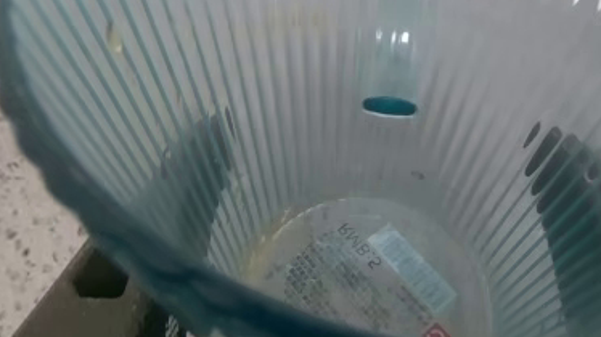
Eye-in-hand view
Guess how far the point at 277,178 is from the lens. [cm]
about 16.7 centimeters
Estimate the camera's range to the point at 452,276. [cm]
about 16.9 centimeters
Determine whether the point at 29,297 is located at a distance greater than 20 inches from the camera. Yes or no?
no
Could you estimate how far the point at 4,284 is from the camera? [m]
about 0.174 meters
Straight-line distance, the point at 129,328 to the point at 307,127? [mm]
about 100 millimeters
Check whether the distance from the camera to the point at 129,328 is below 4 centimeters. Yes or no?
no
